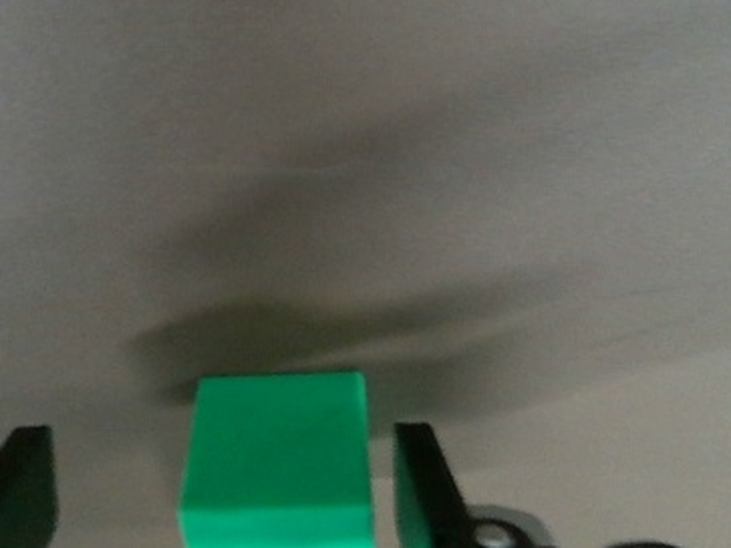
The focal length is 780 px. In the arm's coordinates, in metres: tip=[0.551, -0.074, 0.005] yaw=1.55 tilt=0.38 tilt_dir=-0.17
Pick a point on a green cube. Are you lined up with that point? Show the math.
Green cube: at (276, 498)
Spot straight below the gripper: (223, 454)
Offset right in the picture ≈ 0.012 m
Offset up in the picture ≈ 0.010 m, ignoring height (the point only appears below the landing spot because of the viewpoint)
Picture right, in the arm's axes = (cos(yaw), sin(yaw)) = (cos(1.55), sin(1.55)) = (0.021, 1.000)
Picture up, in the arm's axes = (-sin(yaw), cos(yaw)) = (-1.000, 0.021)
Move = offset right * picture right + offset up * picture up = 0.012 * (0.021, 1.000) + 0.010 * (-1.000, 0.021) = (-0.010, 0.012) m
New position = tip + move = (0.551, -0.074) + (-0.010, 0.012) = (0.541, -0.062) m
Length of the move = sqrt((-0.010)^2 + 0.012^2) = 0.016 m
Lined up (within 0.02 m)? 0.016 < 0.02, so yes
